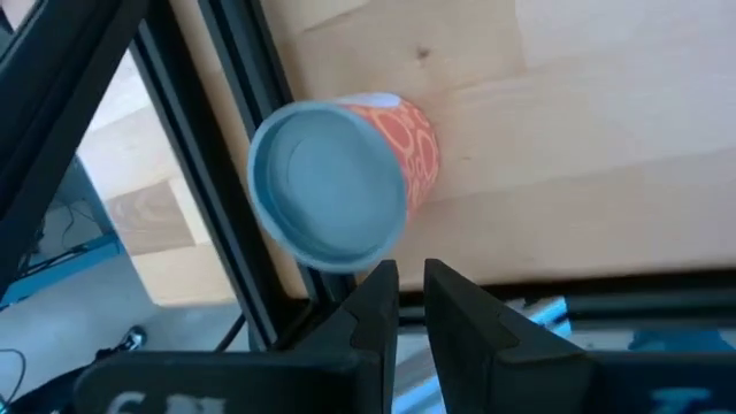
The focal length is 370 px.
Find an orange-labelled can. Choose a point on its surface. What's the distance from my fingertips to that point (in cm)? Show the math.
Where the fingertips would meet: pixel (405, 276), depth: about 11.0 cm
Orange-labelled can: pixel (334, 178), depth: about 14.8 cm
Forward = object depth - fingertip depth = 14.8 - 11.0 = 3.8 cm
Right of the fingertips: about -2.5 cm
Down from the fingertips: about -3.2 cm
Straight-line distance = sqrt(forward^2 + right^2 + down^2) = sqrt(3.8^2 + (-2.5)^2 + (-3.2)^2) = 5.6 cm
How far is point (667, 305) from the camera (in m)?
0.16
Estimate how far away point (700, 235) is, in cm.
15.2
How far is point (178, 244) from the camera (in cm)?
28.4
